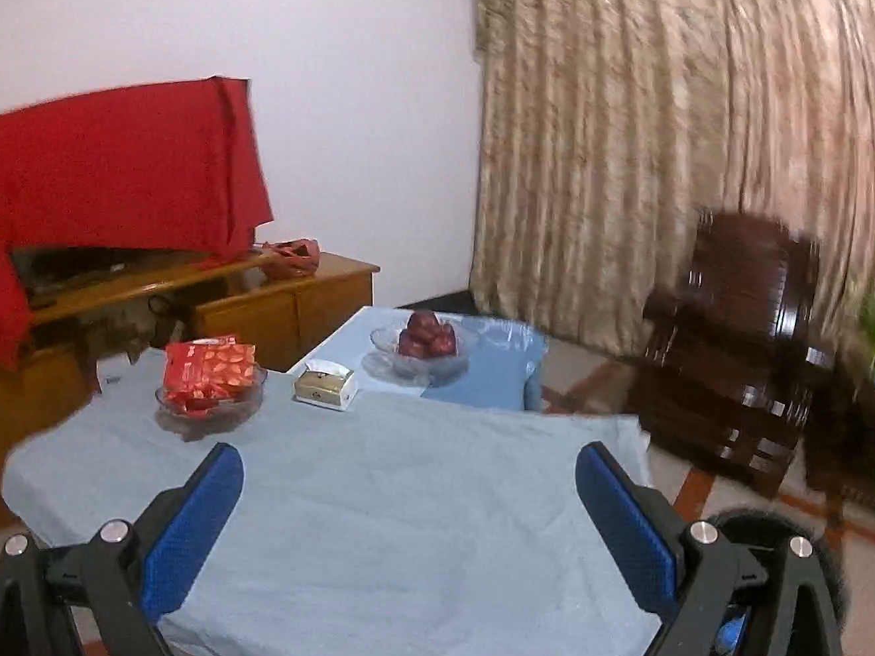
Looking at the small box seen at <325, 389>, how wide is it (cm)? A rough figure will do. About 13 cm, judging by the image.
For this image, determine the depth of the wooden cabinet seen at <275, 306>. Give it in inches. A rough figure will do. About 60 in from the camera.
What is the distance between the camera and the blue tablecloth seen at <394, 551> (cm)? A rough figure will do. Looks like 52 cm.
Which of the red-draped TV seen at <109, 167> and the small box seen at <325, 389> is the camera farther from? Farther: the red-draped TV
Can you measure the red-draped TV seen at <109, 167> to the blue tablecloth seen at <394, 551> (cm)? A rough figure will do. I'd say 143 cm.
